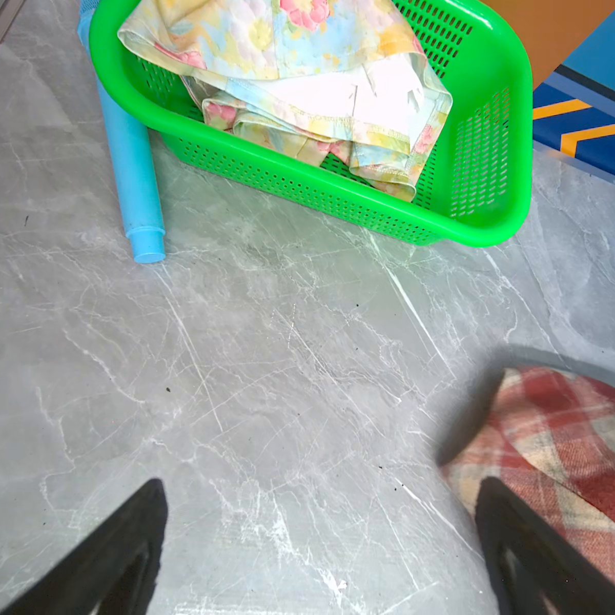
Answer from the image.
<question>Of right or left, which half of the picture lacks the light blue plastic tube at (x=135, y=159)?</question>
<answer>right</answer>
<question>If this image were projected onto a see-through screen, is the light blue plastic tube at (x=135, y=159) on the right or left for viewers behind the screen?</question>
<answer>right</answer>
